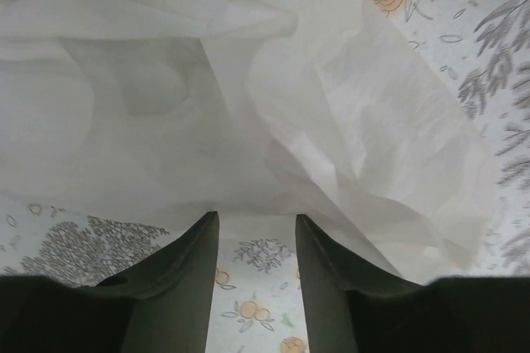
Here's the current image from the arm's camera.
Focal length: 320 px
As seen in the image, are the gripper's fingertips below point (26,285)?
no
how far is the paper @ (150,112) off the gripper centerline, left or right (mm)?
left by 60 millimetres
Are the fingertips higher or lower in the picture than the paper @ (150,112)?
lower
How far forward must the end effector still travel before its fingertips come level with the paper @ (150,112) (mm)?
58 millimetres
